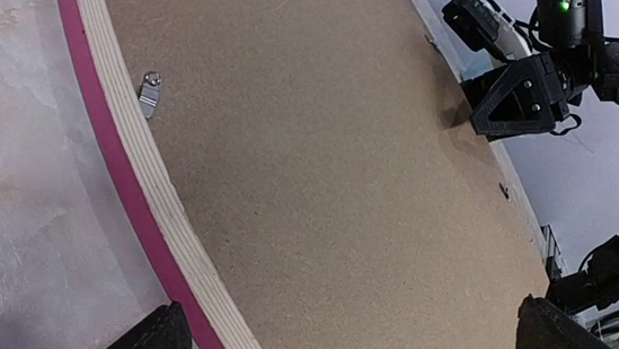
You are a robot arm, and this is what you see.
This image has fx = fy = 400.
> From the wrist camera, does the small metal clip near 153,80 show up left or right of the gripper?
left
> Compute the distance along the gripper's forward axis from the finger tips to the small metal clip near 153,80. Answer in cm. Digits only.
8.9
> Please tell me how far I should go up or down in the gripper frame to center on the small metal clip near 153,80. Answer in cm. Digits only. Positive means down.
-3.8
